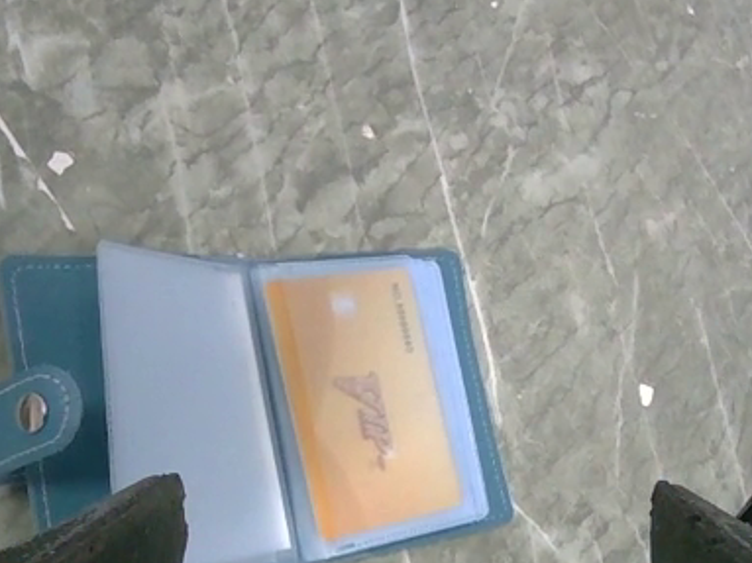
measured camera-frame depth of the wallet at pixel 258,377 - 266 millimeters
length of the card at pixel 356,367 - 85 millimeters
